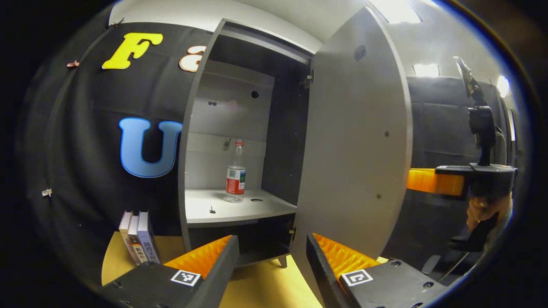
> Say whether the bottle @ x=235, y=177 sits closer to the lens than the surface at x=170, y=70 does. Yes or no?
yes
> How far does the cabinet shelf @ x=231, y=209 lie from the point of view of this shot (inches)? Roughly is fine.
18
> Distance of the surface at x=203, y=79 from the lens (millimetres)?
600
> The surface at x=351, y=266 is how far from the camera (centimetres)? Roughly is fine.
8
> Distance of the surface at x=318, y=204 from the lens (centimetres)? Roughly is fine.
43
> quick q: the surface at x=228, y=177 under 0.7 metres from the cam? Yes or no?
yes
